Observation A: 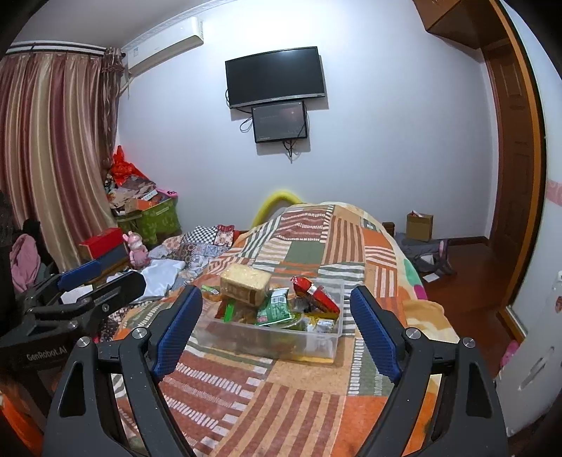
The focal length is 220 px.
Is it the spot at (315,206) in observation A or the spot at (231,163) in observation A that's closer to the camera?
the spot at (315,206) in observation A
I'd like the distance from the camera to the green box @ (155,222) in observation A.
62.7 inches
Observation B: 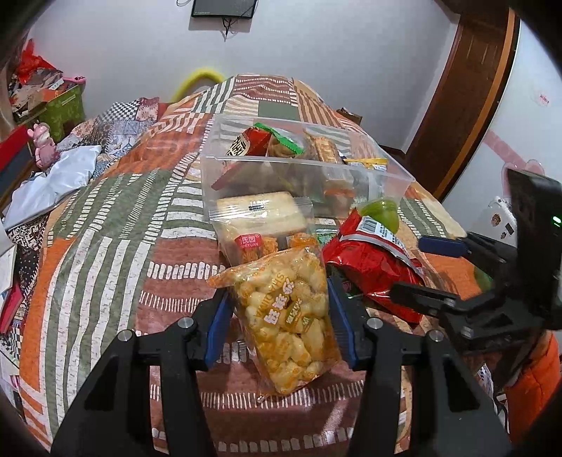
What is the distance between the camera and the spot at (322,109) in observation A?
56.1 inches
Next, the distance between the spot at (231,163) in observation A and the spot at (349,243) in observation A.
53.4 inches
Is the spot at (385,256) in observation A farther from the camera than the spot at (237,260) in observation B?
yes
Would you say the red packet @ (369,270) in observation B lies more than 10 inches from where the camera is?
no
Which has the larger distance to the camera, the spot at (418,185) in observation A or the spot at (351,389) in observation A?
the spot at (418,185) in observation A
